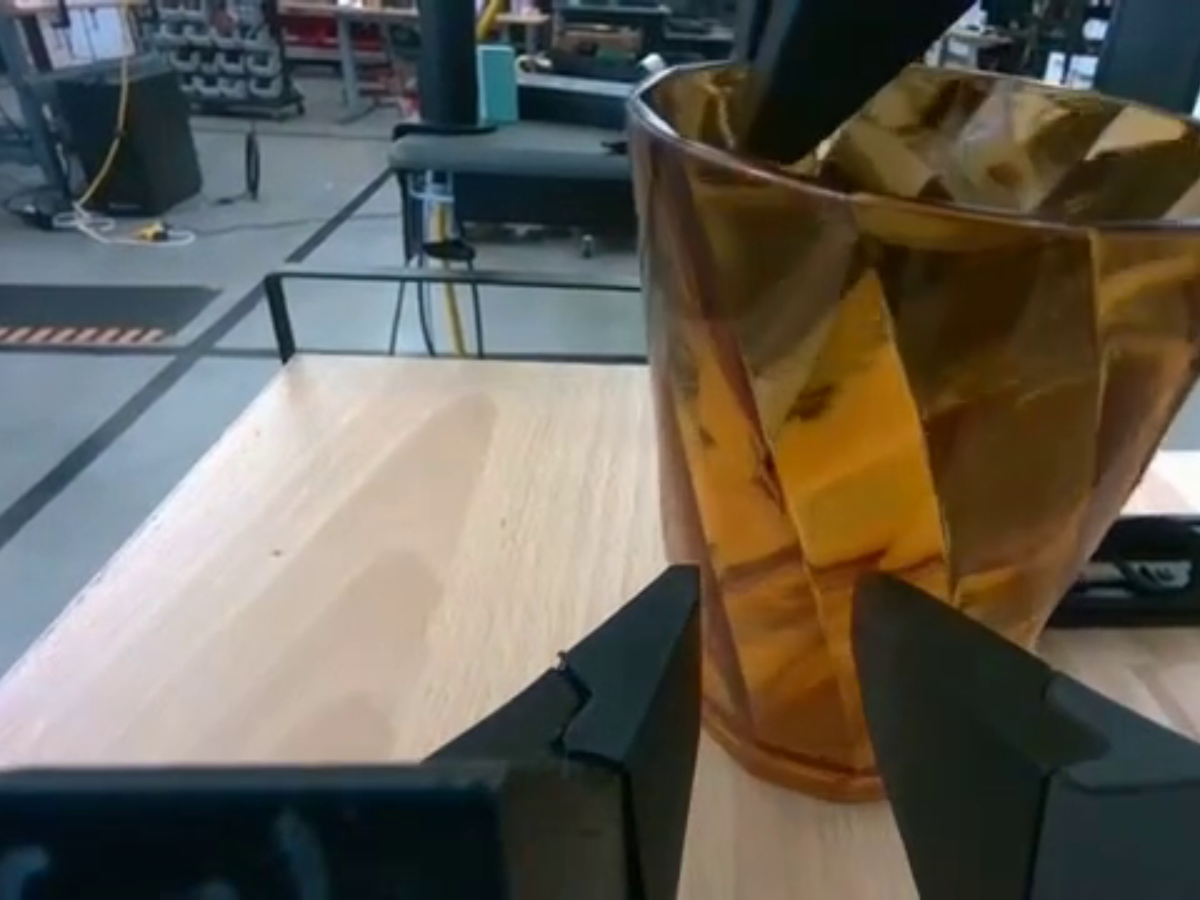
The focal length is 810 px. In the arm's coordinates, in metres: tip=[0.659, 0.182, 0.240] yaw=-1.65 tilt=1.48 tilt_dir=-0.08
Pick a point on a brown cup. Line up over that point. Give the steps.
Brown cup: pixel (951, 401)
Going straight down, the gripper lands at: (781, 599)
Offset right in the picture ≈ 0.019 m
Offset up in the picture ≈ 0.001 m
Picture right, in the arm's axes = (cos(yaw), sin(yaw)) = (cos(-1.65), sin(-1.65)) = (-0.079, -0.997)
Picture up, in the arm's axes = (-sin(yaw), cos(yaw)) = (0.997, -0.079)
Move = offset right × picture right + offset up × picture up = 0.019 × (-0.079, -0.997) + 0.001 × (0.997, -0.079) = (-0.001, -0.019) m
Goal = tip + move = (0.659, 0.182) + (-0.001, -0.019) = (0.658, 0.163) m
Length of the move = √((-0.001)² + (-0.019)²) = 0.019 m
Lined up before moving (within 0.02 m)? 0.019 < 0.02, so yes
